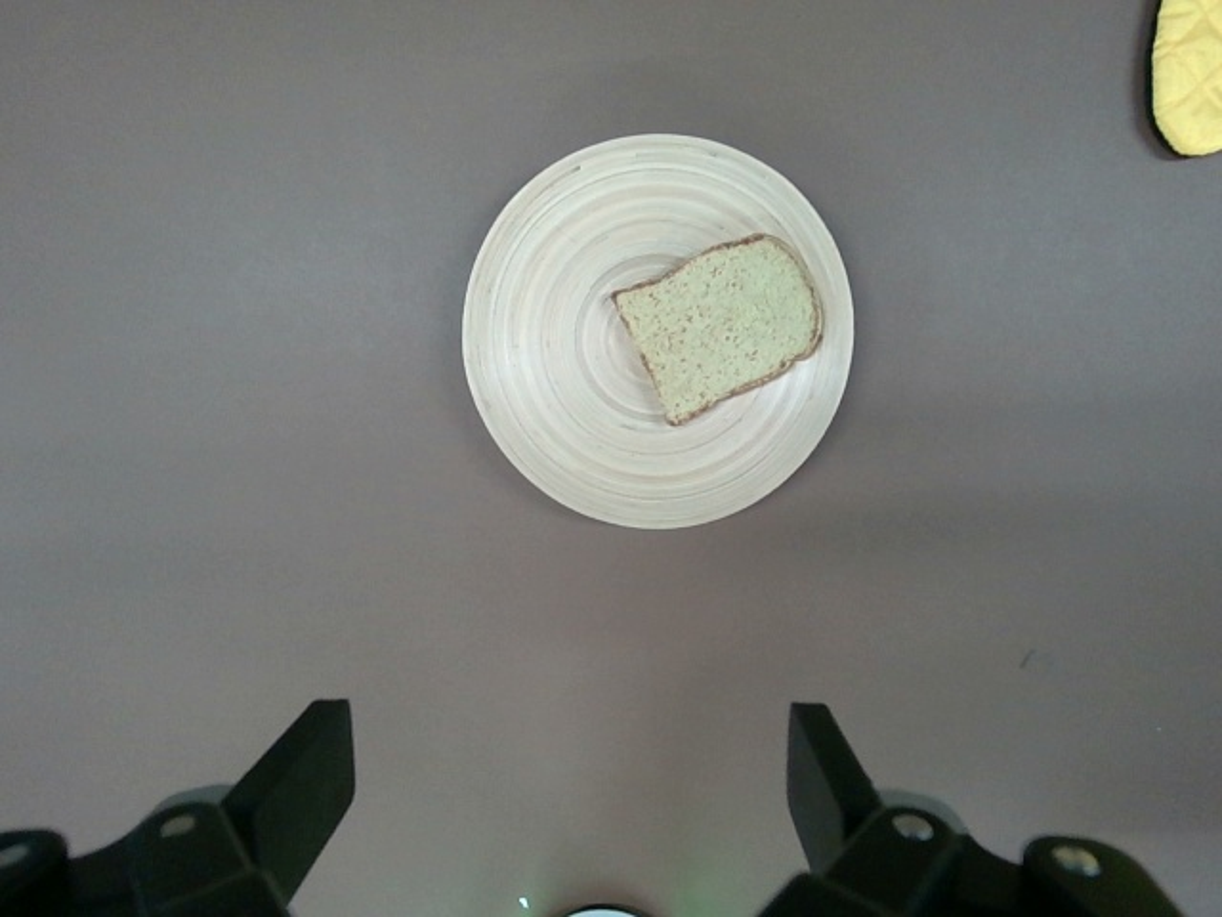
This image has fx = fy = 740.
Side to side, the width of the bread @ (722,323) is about 14.2 cm.
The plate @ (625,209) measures 30.0 cm across.
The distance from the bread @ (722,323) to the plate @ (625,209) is 11.7 cm.
